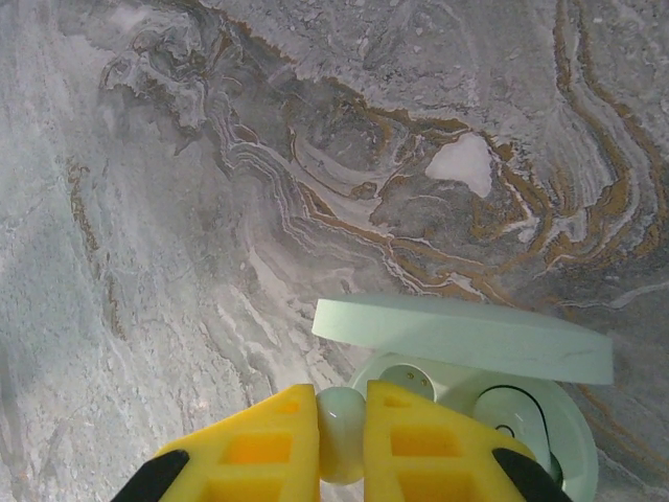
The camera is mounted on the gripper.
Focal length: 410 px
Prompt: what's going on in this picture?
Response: yellow gripper fingers are holding a small pale earbud next to an open mint green case on a grey marbled surface with brown veins.

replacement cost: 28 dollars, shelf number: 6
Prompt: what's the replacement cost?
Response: 28 dollars

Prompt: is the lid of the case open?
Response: yes, it's open

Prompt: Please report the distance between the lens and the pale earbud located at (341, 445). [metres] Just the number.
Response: 0.081

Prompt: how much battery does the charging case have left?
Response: i can't tell the battery level from this photo.

